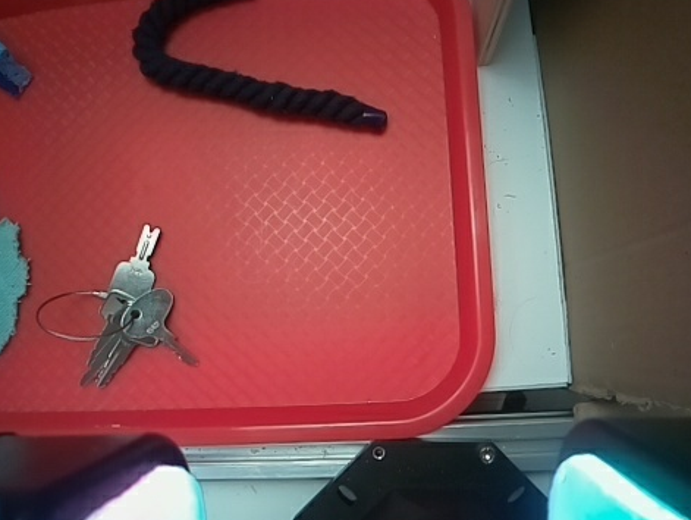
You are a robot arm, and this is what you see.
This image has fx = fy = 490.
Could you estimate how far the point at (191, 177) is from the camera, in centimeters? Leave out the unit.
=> 33.1
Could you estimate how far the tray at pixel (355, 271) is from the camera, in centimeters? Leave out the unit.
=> 31.8
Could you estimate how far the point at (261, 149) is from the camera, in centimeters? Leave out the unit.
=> 33.0
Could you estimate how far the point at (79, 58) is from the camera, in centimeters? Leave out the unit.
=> 34.6
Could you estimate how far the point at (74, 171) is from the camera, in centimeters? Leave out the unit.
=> 33.6
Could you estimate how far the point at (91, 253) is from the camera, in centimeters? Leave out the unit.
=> 32.9
